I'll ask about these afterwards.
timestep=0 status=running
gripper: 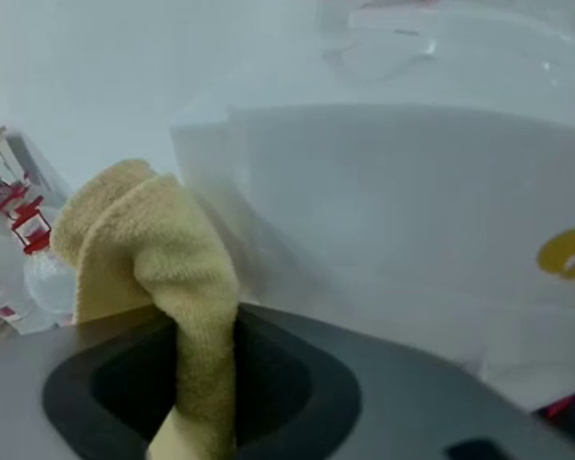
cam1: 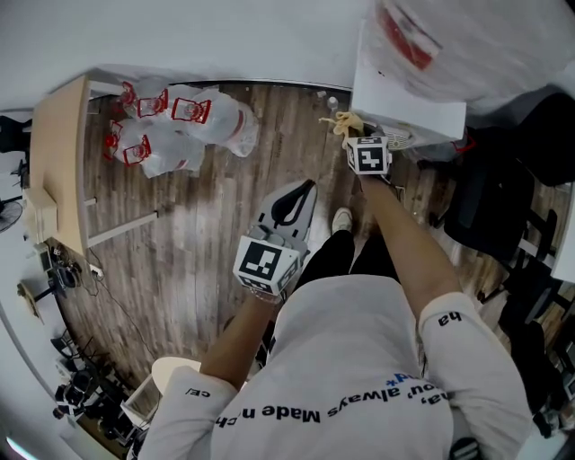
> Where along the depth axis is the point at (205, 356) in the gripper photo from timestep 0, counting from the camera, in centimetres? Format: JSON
{"value_cm": 8.9}
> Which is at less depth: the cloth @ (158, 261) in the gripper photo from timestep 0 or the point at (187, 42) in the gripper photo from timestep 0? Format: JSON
{"value": "cloth @ (158, 261) in the gripper photo from timestep 0"}
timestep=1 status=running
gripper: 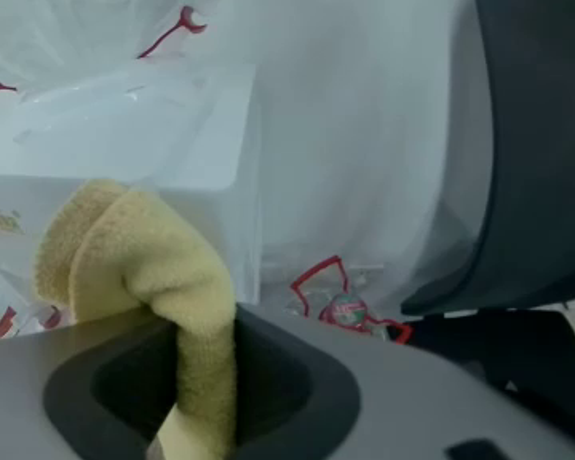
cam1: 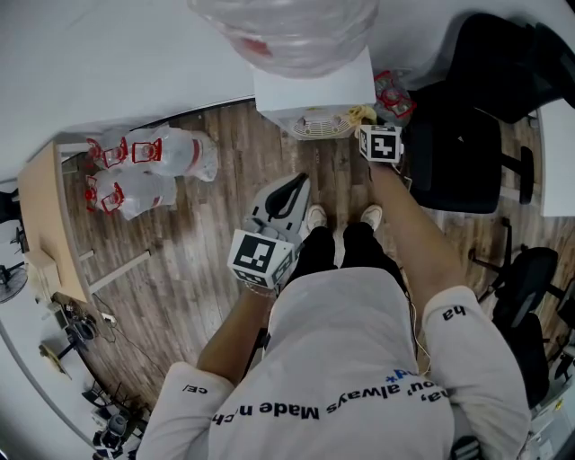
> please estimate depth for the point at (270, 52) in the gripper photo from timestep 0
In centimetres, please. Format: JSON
{"value_cm": 24.9}
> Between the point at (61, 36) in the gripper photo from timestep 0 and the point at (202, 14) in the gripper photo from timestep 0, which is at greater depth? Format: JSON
{"value": "point at (61, 36) in the gripper photo from timestep 0"}
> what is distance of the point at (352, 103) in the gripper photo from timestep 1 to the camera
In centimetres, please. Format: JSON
{"value_cm": 30.1}
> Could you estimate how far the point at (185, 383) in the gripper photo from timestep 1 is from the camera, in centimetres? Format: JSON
{"value_cm": 9.0}
